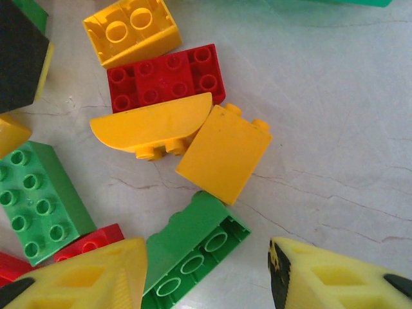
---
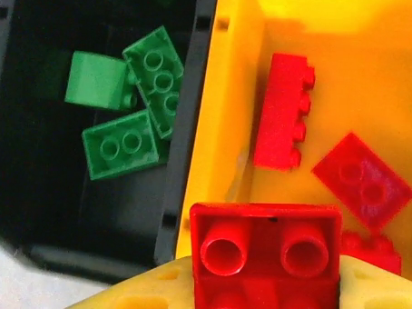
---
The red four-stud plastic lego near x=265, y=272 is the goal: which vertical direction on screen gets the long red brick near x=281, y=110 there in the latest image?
down

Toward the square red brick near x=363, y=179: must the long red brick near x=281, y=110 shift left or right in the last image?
right

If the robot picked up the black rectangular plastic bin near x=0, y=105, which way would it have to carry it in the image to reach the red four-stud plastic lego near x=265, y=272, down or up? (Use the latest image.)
down

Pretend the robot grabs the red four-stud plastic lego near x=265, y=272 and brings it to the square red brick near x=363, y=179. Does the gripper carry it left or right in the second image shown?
right

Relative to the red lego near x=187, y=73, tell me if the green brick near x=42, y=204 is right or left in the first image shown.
left

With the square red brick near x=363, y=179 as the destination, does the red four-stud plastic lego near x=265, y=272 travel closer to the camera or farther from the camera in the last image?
farther

